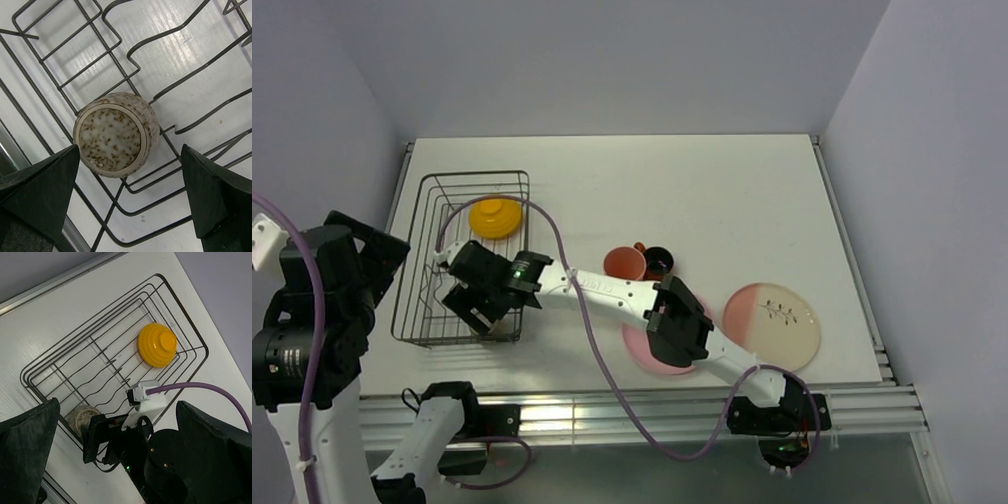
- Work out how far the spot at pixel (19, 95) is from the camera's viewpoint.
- 23.6 cm.
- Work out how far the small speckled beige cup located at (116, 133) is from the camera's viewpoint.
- 15.7 cm.
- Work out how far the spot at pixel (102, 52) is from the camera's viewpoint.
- 20.8 cm.
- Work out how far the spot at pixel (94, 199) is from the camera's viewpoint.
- 24.8 cm.
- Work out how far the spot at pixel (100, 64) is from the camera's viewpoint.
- 21.1 cm.
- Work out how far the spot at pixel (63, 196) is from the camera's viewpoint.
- 12.1 cm.
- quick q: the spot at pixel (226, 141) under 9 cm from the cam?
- No.
